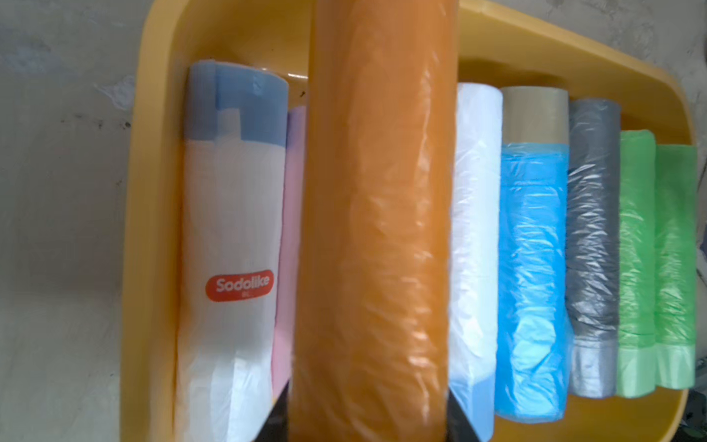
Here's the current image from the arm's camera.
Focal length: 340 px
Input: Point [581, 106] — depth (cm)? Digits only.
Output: 17.2
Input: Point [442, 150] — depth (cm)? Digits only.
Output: 7.4
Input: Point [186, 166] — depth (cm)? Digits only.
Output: 13.5
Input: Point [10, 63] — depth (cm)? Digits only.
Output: 14.3
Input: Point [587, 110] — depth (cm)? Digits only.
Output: 17.2
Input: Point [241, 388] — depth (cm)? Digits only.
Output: 14.4
